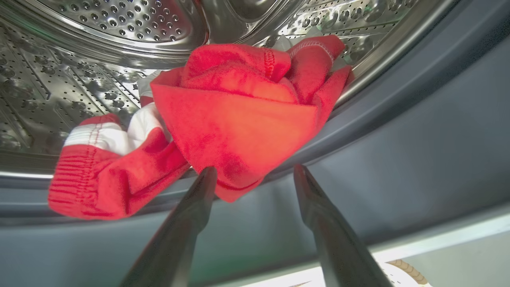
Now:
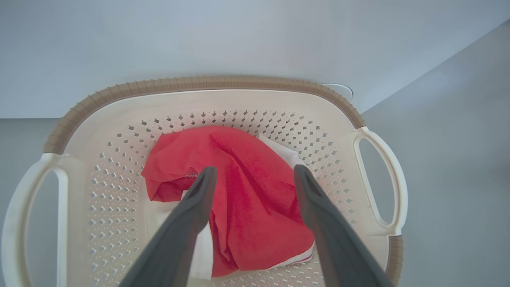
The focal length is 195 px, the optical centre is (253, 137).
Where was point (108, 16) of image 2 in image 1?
out of view
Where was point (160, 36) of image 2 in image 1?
out of view
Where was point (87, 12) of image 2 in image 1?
out of view
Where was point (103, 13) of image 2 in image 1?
out of view
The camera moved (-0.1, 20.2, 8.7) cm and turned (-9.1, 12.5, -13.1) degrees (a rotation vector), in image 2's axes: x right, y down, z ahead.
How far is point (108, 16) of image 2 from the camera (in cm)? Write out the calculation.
Match in image 1: out of view, so can't triangulate
Depth by eye ≈ 11.6 cm
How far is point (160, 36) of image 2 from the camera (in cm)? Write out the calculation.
Match in image 1: out of view, so can't triangulate
Depth by eye ≈ 13.4 cm
